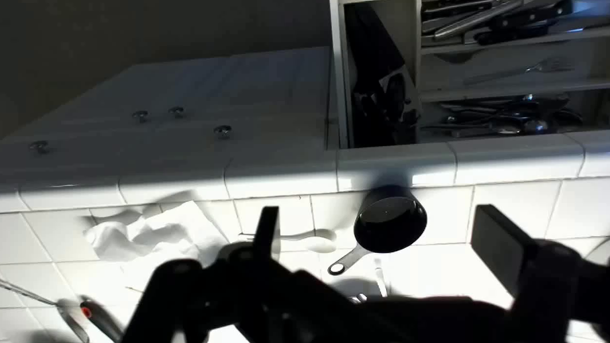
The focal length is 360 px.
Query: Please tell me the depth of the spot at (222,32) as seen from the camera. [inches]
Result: 50.4 in
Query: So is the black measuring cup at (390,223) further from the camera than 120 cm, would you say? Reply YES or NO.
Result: NO
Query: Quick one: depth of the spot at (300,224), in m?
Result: 0.535 m
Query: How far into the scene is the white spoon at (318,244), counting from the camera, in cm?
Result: 55.0 cm
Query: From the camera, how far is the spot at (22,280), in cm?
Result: 64.1 cm
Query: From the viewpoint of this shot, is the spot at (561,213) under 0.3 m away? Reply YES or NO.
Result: NO
